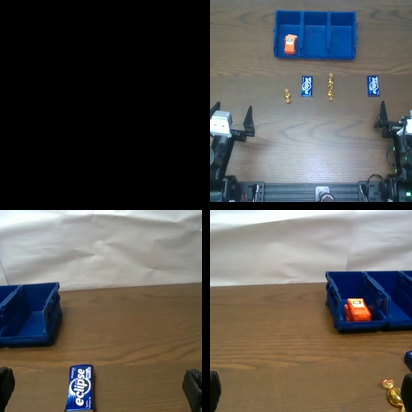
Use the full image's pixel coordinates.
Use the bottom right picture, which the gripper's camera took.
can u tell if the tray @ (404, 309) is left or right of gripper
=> right
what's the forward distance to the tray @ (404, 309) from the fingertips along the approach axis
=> 36.7 cm
